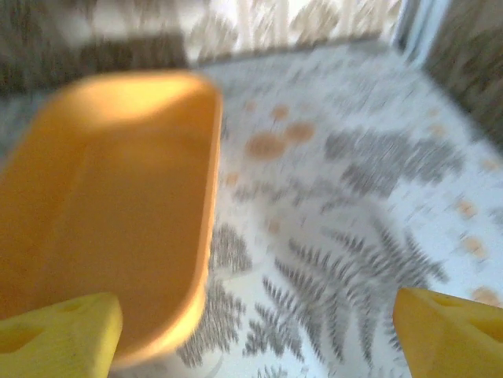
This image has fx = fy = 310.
**Question:** How big is the sideways gap from the hand to the orange bin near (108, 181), and which way?
**Answer:** Left by 14.0 cm

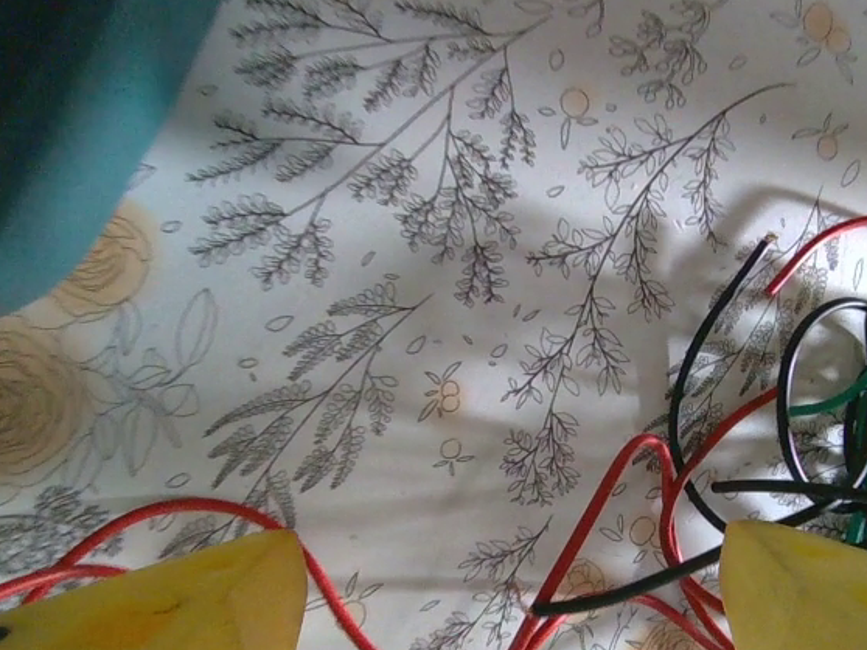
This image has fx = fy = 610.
**Question:** How big is the sideways gap from the hand to the teal bin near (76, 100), and which way?
**Answer:** Left by 8.9 cm

